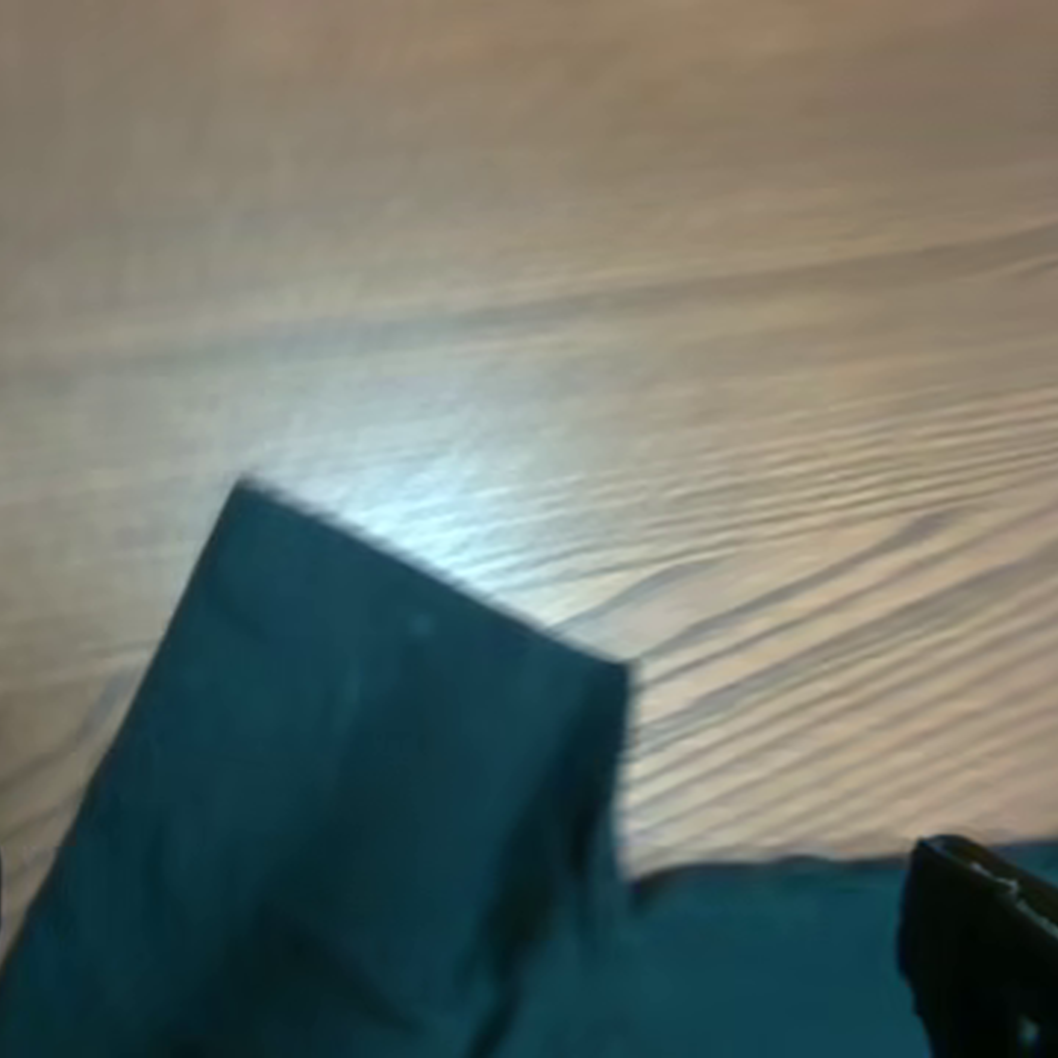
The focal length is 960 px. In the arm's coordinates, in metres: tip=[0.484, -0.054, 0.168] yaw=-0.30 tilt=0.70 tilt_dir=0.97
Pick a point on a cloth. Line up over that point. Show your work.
Cloth: at (339, 891)
Spot straight below the gripper: (295, 783)
Gap right in the image ≈ 0.013 m
Gap up in the image ≈ -0.027 m
Image right, in the arm's axes = (cos(yaw), sin(yaw)) = (cos(-0.30), sin(-0.30)) = (0.955, -0.296)
Image up, in the arm's axes = (-sin(yaw), cos(yaw)) = (0.296, 0.955)
Move = gap right × image right + gap up × image up = 0.013 × (0.955, -0.296) + (-0.027) × (0.296, 0.955) = (0.004, -0.030) m
Goal = tip + move = (0.484, -0.054) + (0.004, -0.030) = (0.488, -0.084) m
Length of the move = √(0.004² + (-0.030)²) = 0.030 m
Lined up before moving (within 0.02 m)? 0.030 ≥ 0.02, so no
